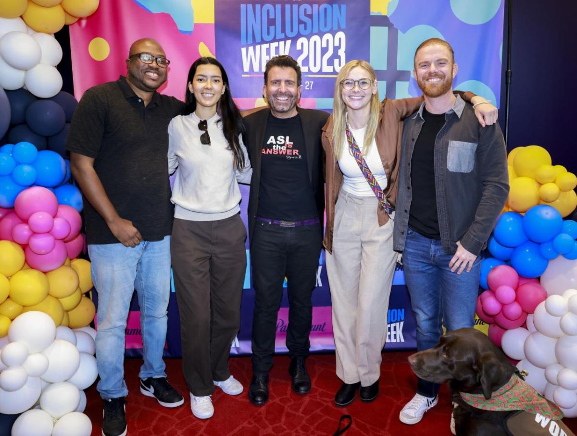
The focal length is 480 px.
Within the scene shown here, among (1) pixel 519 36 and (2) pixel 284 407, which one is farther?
(1) pixel 519 36

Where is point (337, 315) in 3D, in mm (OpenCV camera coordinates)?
(287, 576, 2830)

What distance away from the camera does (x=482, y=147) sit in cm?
234

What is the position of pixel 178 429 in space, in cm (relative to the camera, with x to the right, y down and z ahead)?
(-62, 118, 268)

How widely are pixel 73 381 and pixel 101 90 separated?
1.57 meters

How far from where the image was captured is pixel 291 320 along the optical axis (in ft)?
9.95

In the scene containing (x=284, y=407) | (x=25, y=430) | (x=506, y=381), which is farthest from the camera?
(x=284, y=407)

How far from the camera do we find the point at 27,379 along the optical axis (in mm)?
2297

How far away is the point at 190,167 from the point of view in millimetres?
2590

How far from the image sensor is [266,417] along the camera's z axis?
9.11ft

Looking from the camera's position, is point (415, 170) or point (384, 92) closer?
point (415, 170)

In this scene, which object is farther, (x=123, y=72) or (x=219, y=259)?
(x=123, y=72)

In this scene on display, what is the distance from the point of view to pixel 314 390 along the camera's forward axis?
306 cm

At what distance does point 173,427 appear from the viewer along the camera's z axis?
2.70 meters

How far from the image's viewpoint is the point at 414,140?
8.19ft

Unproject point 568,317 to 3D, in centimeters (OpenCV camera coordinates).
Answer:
(147, 52, 252)

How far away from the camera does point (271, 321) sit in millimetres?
2943

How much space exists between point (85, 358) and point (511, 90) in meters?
3.41

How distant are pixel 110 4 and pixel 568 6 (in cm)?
323

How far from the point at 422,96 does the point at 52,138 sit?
2.16 meters

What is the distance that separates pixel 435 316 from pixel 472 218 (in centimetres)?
60

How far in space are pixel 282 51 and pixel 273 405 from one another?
236cm

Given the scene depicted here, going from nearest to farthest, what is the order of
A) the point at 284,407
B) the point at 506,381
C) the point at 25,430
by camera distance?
1. the point at 506,381
2. the point at 25,430
3. the point at 284,407
